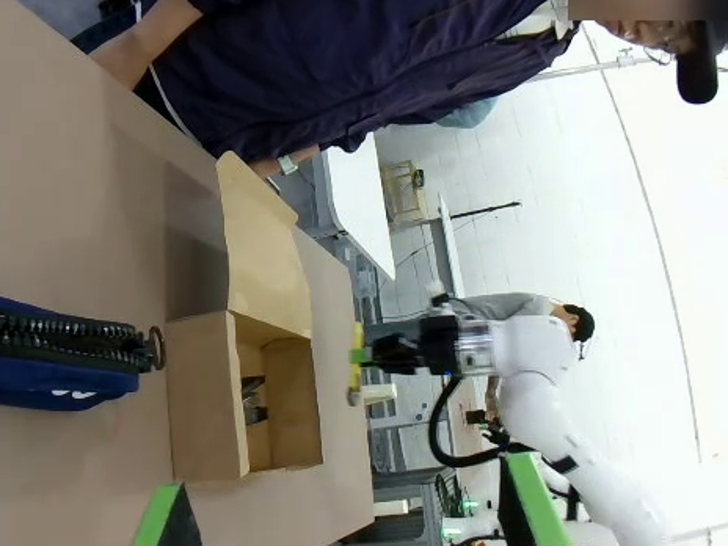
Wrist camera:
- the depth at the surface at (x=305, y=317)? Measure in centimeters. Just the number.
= 80
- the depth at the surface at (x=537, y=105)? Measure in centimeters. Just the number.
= 470
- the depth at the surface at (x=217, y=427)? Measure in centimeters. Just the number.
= 56
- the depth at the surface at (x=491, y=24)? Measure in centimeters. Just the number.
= 71
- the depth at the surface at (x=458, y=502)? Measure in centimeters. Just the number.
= 291
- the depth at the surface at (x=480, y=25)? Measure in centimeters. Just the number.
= 71
